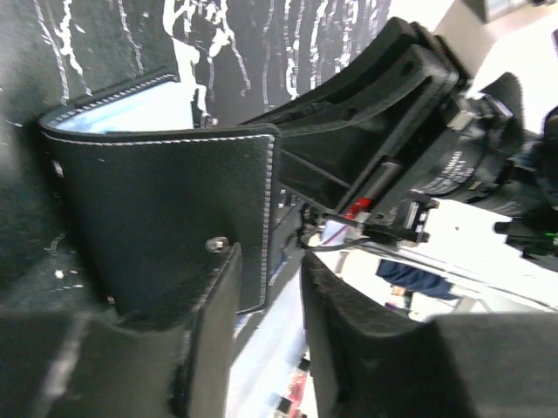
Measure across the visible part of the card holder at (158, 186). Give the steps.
Real size ≈ 7.7 cm
Opposite edges: (67, 193), (275, 190)
Size in pixels = √((275 - 67)² + (193 - 190)²) = 208 px
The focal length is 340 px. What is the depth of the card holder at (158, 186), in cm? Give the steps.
Depth = focal length × real size / size in pixels = 340 × 7.7 / 208 = 12.6 cm
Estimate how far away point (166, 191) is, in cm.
12.5
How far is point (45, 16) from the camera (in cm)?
11.0
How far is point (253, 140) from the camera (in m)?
0.118
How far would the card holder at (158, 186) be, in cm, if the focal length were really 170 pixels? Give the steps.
Depth = focal length × real size / size in pixels = 170 × 7.7 / 208 = 6.3 cm
